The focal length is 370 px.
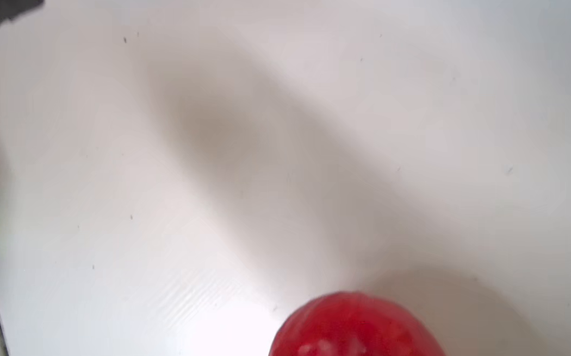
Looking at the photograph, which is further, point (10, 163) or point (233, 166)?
point (10, 163)

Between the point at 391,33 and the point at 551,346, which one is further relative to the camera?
the point at 391,33

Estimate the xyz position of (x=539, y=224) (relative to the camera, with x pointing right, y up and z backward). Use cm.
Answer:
(11.6, -2.0, -16.3)

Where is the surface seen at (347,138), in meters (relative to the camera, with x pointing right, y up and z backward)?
(0.037, 0.021, -0.214)

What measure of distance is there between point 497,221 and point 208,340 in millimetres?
165

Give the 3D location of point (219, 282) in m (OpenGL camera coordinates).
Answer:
(-0.039, -0.059, -0.219)

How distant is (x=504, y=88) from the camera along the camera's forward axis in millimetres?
188

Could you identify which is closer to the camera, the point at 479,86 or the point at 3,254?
the point at 479,86

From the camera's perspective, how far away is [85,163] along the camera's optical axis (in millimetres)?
303

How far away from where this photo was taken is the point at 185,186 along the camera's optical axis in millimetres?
252

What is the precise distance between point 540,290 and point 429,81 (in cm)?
11.3

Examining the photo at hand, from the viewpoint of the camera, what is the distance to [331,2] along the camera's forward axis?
0.825 feet

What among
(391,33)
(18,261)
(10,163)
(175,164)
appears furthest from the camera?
(10,163)

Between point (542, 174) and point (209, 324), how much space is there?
19.0 centimetres

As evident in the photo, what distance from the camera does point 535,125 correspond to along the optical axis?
17.7cm

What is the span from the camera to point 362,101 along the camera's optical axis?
0.22 m

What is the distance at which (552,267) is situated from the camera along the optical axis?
0.512 ft

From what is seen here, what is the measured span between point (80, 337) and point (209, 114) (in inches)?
6.60

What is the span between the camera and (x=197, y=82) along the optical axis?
279 mm

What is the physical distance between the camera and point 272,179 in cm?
22.6

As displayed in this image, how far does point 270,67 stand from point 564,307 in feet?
0.68

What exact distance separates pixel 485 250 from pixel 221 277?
0.14 m

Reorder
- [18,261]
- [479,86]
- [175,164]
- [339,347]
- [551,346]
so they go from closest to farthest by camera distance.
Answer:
1. [339,347]
2. [551,346]
3. [479,86]
4. [175,164]
5. [18,261]
